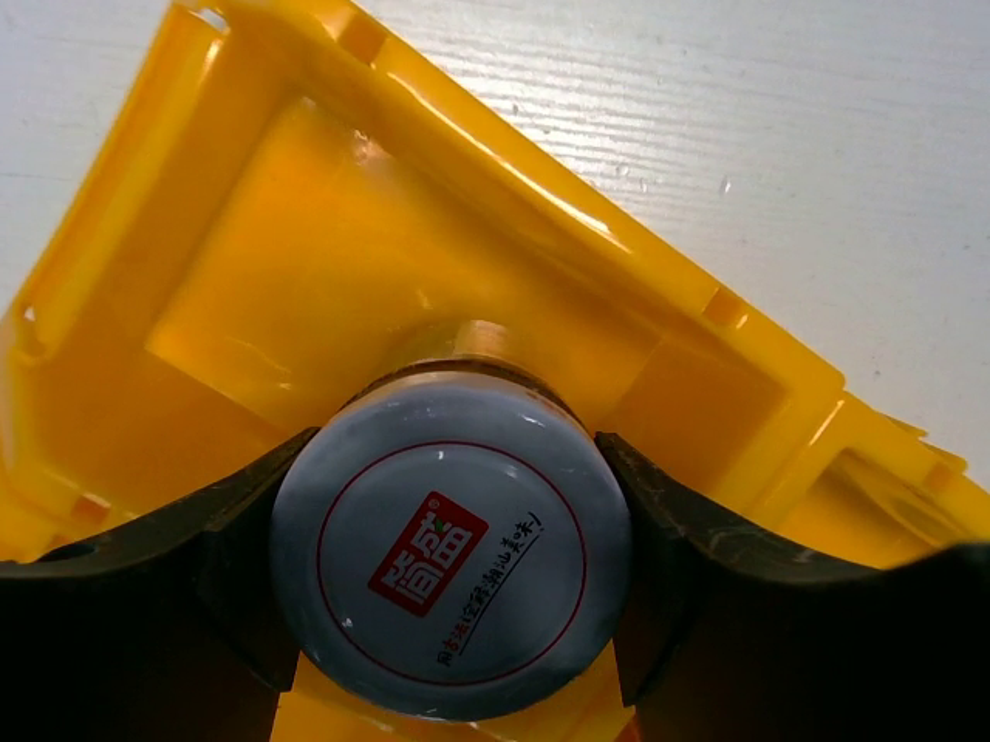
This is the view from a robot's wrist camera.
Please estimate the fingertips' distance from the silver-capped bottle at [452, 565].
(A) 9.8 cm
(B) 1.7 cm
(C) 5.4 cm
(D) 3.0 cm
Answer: (C)
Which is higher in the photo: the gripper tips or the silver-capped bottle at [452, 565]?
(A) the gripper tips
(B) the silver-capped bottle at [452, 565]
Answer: (A)
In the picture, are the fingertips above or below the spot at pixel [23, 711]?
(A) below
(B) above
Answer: (B)
